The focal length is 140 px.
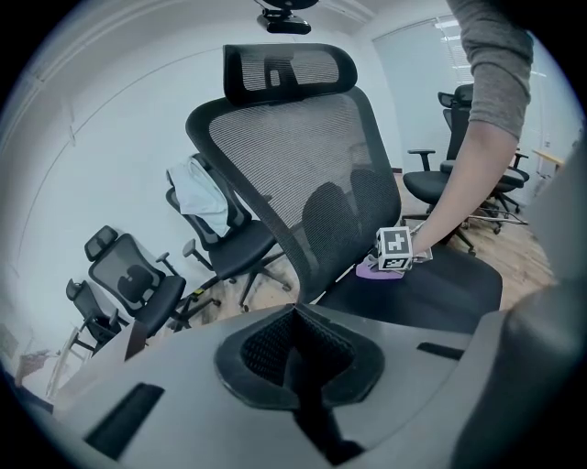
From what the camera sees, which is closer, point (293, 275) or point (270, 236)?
point (270, 236)

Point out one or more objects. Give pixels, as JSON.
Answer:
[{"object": "white wall", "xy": [92, 137]}]

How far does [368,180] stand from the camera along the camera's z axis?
13.87 inches

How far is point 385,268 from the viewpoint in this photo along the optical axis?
287mm

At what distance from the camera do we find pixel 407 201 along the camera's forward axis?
4.140ft

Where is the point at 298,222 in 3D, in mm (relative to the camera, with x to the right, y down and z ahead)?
(15, -30, 298)

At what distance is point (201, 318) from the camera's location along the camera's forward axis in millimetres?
1084

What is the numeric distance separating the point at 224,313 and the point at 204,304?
0.755 feet

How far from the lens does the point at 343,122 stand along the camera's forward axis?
30.3 centimetres

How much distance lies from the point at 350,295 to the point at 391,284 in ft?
0.42

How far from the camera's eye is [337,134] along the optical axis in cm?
30.4

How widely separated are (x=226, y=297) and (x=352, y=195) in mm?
1404

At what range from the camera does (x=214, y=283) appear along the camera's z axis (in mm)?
1451

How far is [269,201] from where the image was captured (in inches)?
10.64

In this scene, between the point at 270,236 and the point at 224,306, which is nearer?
the point at 270,236

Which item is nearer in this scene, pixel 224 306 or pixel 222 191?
pixel 222 191

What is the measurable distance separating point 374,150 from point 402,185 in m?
1.78

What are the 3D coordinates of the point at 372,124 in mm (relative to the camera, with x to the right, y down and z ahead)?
(256, -355, 329)
